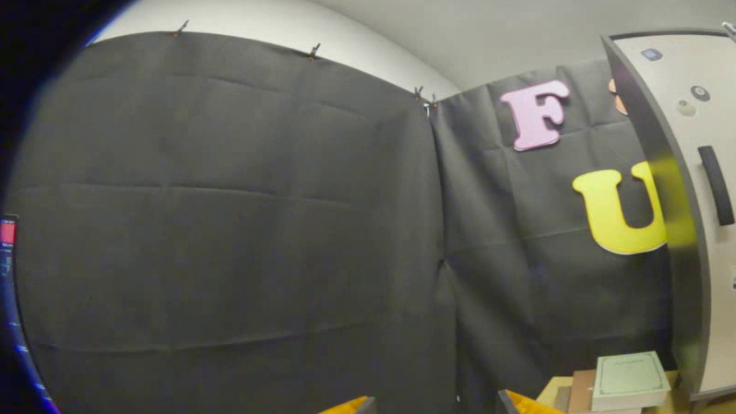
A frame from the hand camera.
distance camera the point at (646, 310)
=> 0.519 m
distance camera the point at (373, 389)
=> 0.686 m
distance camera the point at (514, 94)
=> 1.080 m
